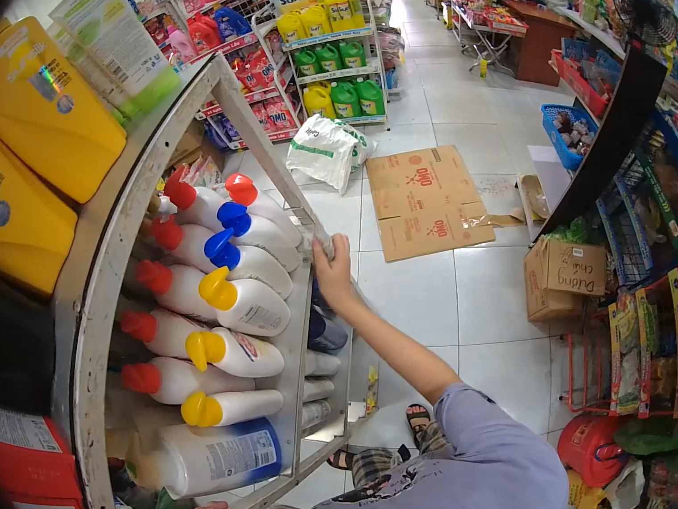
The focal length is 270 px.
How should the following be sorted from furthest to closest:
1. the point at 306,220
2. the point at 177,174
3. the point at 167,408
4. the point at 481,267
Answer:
the point at 481,267, the point at 306,220, the point at 177,174, the point at 167,408

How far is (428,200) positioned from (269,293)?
131.6 centimetres

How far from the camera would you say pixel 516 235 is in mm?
1243

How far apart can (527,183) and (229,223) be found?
153.4cm

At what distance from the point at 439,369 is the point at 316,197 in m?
1.47

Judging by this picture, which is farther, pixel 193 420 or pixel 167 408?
pixel 167 408

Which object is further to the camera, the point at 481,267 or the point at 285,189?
the point at 481,267

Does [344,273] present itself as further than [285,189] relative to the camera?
Yes

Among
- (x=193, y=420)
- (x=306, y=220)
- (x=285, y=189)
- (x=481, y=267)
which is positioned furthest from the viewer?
(x=481, y=267)

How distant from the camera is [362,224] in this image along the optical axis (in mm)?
1530

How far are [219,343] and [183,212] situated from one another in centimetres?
17.2

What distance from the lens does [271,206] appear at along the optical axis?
34.7 centimetres

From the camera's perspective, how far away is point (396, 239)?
141.5 centimetres

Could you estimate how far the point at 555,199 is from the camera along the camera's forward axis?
38.20 inches

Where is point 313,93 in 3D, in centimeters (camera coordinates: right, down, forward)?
(-18.3, -110.9, 165.7)

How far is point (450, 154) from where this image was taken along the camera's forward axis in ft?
5.21

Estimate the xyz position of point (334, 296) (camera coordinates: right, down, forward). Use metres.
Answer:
(-0.007, 0.059, 0.382)

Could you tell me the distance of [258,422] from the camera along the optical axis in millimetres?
301

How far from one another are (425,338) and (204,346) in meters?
1.15

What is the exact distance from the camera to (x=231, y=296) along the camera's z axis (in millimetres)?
269

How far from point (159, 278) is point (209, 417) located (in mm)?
153

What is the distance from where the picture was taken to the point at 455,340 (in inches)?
45.63

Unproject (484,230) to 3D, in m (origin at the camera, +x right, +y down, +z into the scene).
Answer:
(0.777, -0.132, 1.310)
